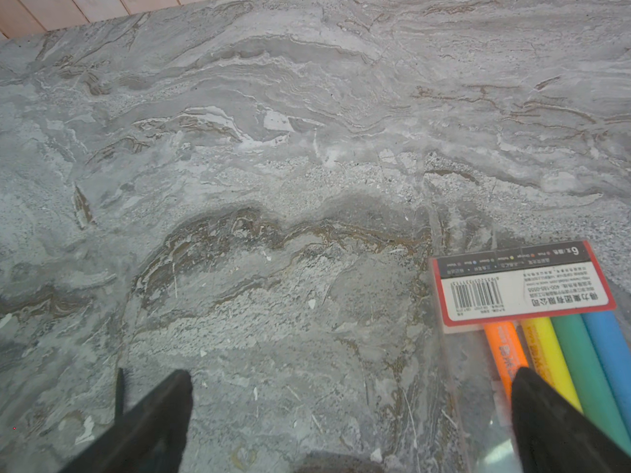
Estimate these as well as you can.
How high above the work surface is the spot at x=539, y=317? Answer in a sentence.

The spot at x=539, y=317 is 1.7 centimetres above the work surface.

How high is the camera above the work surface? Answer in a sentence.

The lens's height over the work surface is 21.5 centimetres.

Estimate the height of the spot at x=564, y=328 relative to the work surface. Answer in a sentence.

Relative to the work surface, the height of the spot at x=564, y=328 is 1.7 centimetres.

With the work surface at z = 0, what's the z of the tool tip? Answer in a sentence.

To bring its tips level with the work surface, the hand must descend 10.9 centimetres.

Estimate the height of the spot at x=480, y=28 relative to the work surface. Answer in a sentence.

Relative to the work surface, the height of the spot at x=480, y=28 is 0.0 centimetres.

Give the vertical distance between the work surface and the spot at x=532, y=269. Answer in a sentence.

Relative to the work surface, the height of the spot at x=532, y=269 is 1.7 centimetres.

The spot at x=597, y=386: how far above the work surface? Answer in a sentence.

Relative to the work surface, the height of the spot at x=597, y=386 is 1.6 centimetres.

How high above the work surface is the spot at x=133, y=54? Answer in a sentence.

The spot at x=133, y=54 is 0.0 centimetres above the work surface.

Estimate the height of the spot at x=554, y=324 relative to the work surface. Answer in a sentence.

Measured up from the work surface, the spot at x=554, y=324 is at 1.6 centimetres.

